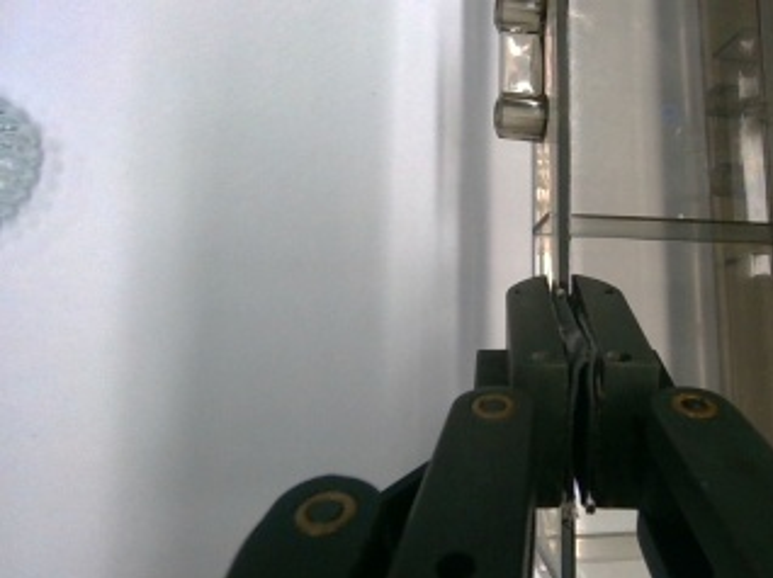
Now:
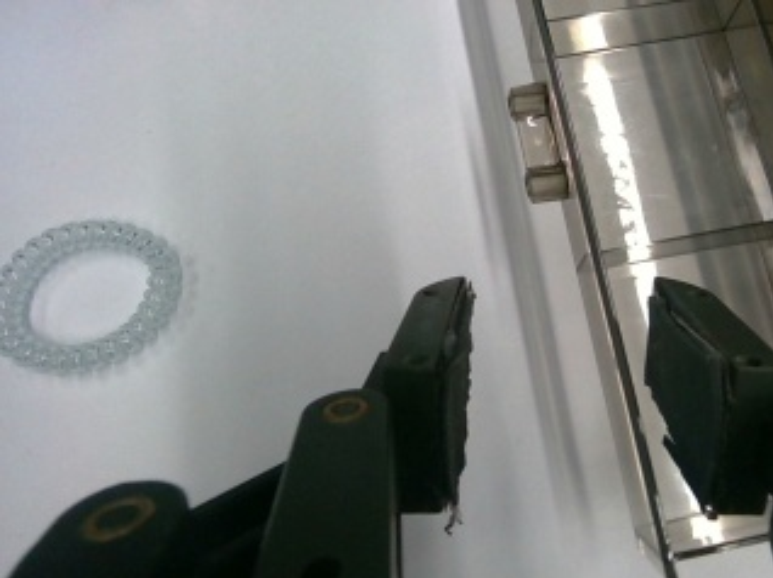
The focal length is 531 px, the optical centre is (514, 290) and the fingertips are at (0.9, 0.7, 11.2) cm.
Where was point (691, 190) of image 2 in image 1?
[677, 166]
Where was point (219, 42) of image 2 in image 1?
out of view
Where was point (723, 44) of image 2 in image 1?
[753, 8]
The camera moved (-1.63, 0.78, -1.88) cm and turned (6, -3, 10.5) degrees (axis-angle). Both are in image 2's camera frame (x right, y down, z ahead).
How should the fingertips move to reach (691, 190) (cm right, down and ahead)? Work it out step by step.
Same point in image 1: (677, 166)
Lens distortion: small
Without the rotation = (677, 166) rotated by (-6, 3, -10.5) degrees = (684, 192)
Disparity in x = 684 − 691 = -7 px, too small to triangulate
Estimated depth ≈ 19.9 cm
Right of the camera = (x − centre x) × depth ÷ focal length = (691 − 514) × 19.9 ÷ 531 = 6.6 cm
Down from the camera = (y − centre y) × depth ÷ focal length = (190 − 290) × 19.9 ÷ 531 = -3.7 cm
From the fingertips = (right, down, depth) − fingertips = (6.6, -3.7, 19.9) − (0.9, 0.7, 11.2) = (5.7, -4.4, 8.7) cm
If I closed now, would that point be between the fingertips? no
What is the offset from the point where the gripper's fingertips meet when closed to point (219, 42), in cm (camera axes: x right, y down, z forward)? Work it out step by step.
Same point in image 1: out of view, so can't triangulate
Estimated depth ≈ 19.4 cm
Right of the camera ≈ -10.9 cm
Down from the camera ≈ -9.2 cm
From the fingertips = (right, down, depth) − fingertips = (-10.9, -9.2, 19.4) − (0.9, 0.7, 11.2) = (-11.8, -9.9, 8.2) cm
If I closed now, would that point be between the fingertips? no
